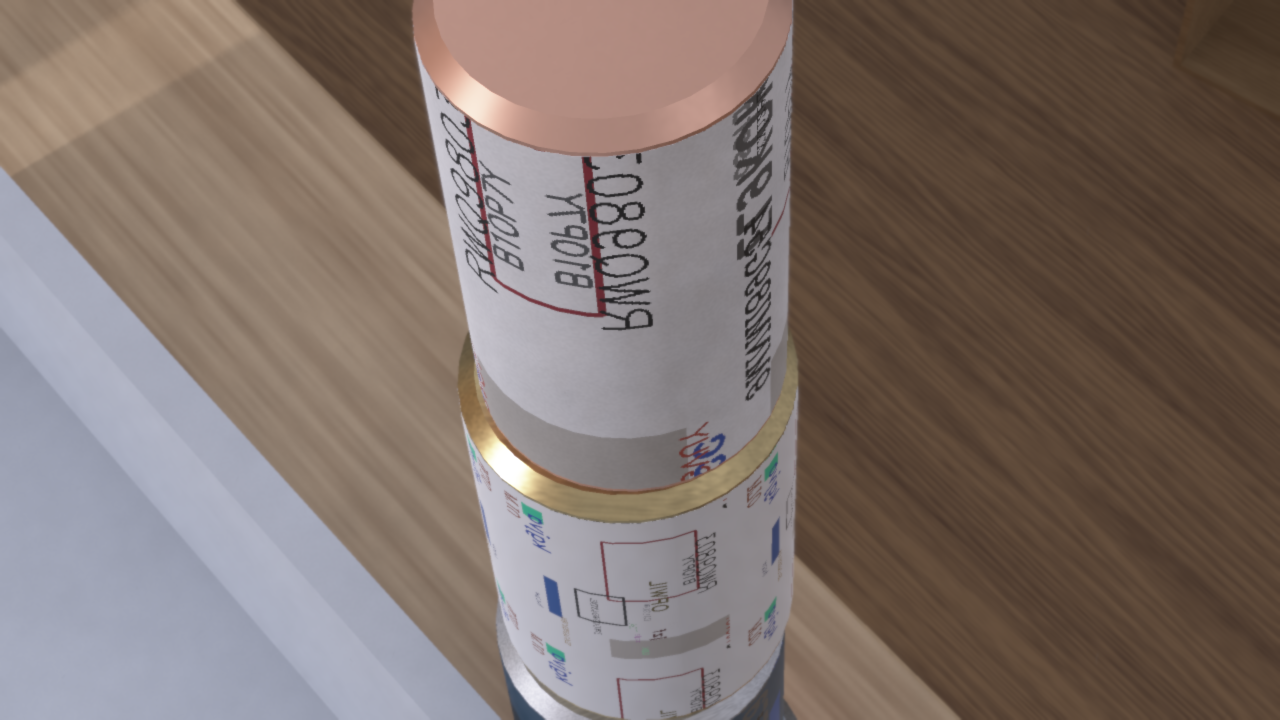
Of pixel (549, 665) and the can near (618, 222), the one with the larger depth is pixel (549, 665).
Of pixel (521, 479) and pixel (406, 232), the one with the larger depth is pixel (406, 232).
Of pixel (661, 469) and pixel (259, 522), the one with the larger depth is pixel (259, 522).
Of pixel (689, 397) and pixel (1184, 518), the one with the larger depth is pixel (1184, 518).
